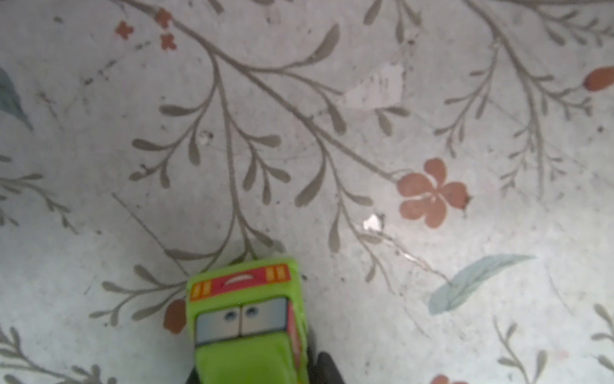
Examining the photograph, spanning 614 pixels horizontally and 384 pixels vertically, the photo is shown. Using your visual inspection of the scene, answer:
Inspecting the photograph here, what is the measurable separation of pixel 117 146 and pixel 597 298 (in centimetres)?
14.2

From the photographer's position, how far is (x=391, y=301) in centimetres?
10.0

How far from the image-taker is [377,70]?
0.084 m

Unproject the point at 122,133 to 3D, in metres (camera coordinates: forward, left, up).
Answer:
(0.078, 0.047, 0.014)

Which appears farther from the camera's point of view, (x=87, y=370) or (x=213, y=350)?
(x=87, y=370)

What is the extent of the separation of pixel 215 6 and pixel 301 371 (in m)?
0.082

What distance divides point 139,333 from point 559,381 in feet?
0.427

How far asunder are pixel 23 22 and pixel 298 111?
0.227 feet

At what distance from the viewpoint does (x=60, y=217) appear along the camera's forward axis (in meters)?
0.081

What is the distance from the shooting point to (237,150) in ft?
0.274

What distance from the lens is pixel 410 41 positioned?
0.083 metres

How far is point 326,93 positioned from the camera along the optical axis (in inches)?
3.29

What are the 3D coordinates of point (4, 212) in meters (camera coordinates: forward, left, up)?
(0.078, 0.082, -0.005)

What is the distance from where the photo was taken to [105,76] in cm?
7.5

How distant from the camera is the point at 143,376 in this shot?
96 mm

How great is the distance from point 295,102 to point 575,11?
0.070 m

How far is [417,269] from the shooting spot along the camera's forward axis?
99mm

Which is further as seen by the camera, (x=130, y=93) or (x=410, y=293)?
(x=410, y=293)

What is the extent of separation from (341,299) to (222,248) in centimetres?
3.7

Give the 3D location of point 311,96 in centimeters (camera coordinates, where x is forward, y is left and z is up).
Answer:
(8.3, -0.1, 2.2)
